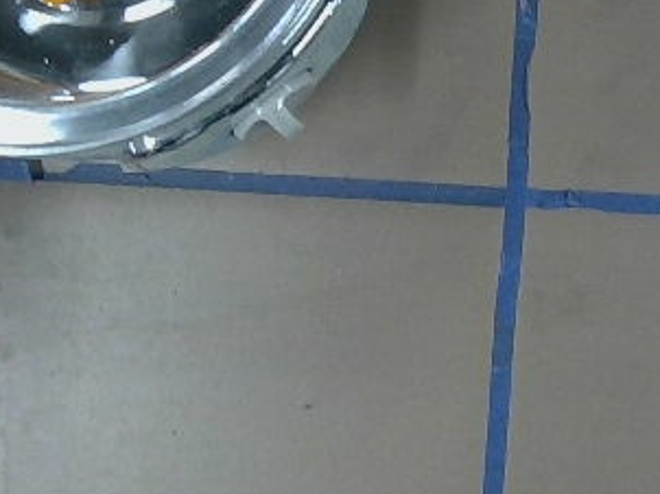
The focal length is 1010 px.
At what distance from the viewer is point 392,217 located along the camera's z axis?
48.7cm

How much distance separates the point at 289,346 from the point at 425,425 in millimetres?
77

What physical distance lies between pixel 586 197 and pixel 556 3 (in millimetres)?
94

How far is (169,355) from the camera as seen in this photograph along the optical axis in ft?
1.651

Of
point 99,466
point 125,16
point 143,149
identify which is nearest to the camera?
point 143,149

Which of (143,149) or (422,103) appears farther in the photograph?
(422,103)

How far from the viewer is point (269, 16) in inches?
13.69

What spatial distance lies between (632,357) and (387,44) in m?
0.192

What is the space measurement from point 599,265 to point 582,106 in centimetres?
7.7

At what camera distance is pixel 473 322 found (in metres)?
0.492

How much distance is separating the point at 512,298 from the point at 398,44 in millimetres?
134

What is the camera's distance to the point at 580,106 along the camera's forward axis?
47.3cm

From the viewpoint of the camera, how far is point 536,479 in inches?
19.74

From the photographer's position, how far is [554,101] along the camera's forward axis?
47.4 cm

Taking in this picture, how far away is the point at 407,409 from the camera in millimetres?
500

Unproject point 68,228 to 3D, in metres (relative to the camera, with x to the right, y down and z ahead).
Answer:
(-0.127, -0.009, 0.497)

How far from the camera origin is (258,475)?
1.672 ft

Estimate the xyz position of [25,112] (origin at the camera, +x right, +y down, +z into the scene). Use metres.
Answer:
(-0.108, -0.048, 0.361)

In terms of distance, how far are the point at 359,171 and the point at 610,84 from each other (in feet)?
0.415

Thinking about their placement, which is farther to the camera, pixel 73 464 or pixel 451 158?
pixel 73 464

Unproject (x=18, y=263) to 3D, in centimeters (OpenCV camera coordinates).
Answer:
(-15.2, 0.8, 50.1)

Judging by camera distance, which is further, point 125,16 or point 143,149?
point 125,16

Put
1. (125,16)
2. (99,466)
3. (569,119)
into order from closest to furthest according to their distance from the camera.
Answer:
1. (125,16)
2. (569,119)
3. (99,466)
